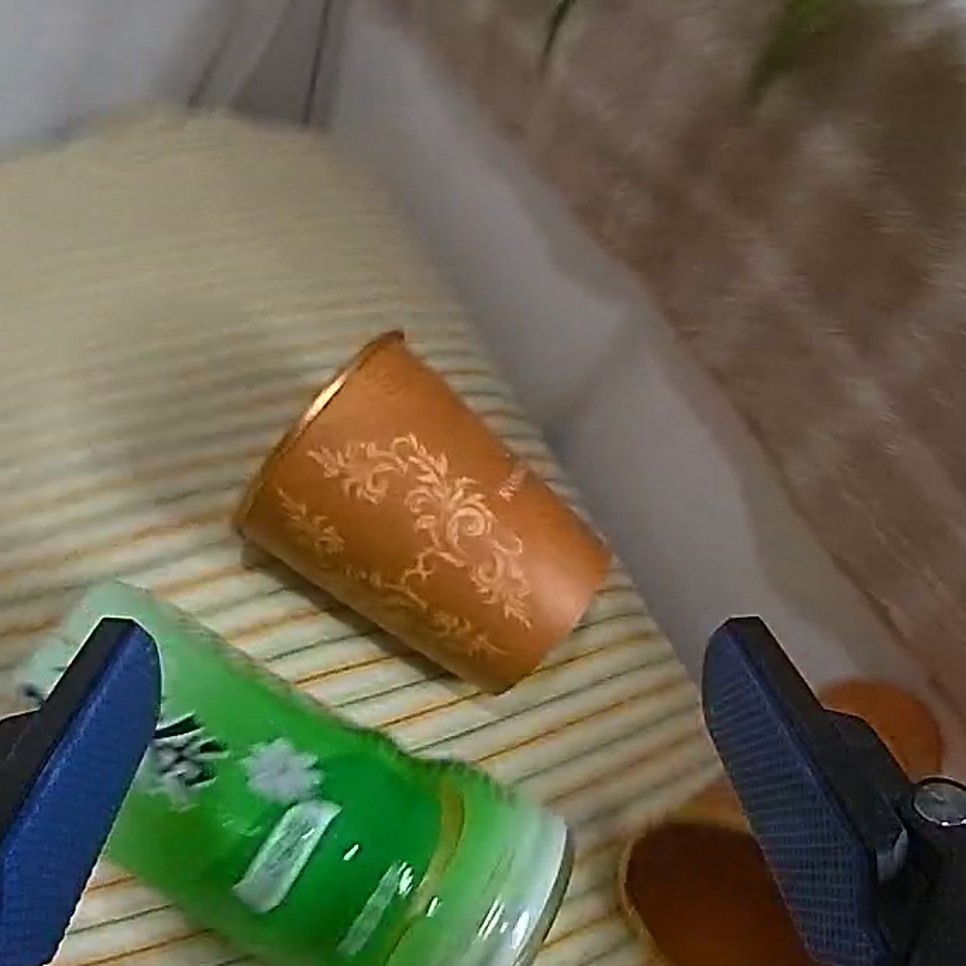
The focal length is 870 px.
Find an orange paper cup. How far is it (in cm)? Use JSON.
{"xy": [389, 495], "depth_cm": 20.9}
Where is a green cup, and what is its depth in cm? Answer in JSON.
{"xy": [389, 877], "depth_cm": 14.8}
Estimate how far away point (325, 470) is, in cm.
20.9
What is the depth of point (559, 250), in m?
0.311
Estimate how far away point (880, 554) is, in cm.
21.1
